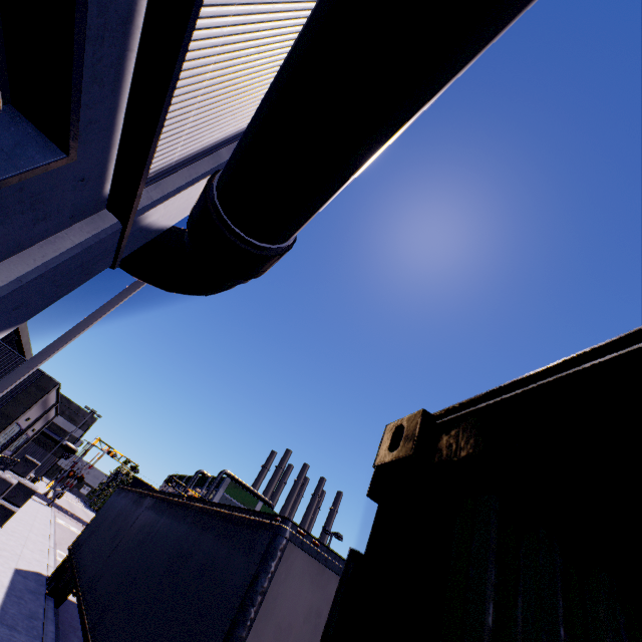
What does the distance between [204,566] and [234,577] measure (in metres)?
1.09

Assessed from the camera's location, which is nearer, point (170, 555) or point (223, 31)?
point (223, 31)

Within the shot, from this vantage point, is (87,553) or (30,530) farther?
(30,530)

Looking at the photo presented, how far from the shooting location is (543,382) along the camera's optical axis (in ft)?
1.97

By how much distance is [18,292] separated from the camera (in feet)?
9.16

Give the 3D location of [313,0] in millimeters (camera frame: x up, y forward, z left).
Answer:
(3356, 3361, 79)

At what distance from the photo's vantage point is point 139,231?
12.9 ft

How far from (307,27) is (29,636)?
13255mm

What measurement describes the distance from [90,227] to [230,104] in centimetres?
207

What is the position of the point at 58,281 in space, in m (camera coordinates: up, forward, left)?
(0.40, 3.24, 2.65)

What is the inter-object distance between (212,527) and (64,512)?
155ft

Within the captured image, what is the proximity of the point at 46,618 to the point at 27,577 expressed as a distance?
3531mm

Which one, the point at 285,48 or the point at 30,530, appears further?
the point at 30,530

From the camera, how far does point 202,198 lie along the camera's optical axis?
11.5 feet

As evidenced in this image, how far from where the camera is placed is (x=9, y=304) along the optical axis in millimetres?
2828

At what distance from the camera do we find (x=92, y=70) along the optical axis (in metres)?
1.93

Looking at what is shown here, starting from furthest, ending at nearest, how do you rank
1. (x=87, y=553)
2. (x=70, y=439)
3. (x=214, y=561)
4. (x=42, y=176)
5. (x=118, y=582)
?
1. (x=70, y=439)
2. (x=87, y=553)
3. (x=118, y=582)
4. (x=214, y=561)
5. (x=42, y=176)

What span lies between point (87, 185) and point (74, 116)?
88cm

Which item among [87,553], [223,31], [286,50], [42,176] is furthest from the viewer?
[87,553]

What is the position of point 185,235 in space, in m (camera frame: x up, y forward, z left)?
(1.15, 4.30, 1.82)

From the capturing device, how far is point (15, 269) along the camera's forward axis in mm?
2707

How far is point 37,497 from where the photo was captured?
37.3m

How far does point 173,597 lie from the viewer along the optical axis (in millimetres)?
5152
